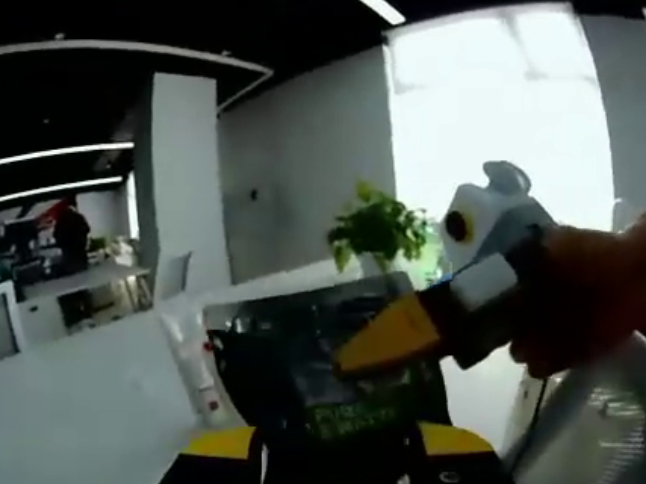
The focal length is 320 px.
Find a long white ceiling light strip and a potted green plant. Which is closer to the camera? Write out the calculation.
Long white ceiling light strip: pixel (114, 179), depth ≈ 486.0 cm
Potted green plant: pixel (380, 229), depth ≈ 113.3 cm
Compare the depths: 113.3 < 486.0
Answer: potted green plant
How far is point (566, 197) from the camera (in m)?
1.821
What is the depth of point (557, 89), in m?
1.620
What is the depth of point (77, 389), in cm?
48.7
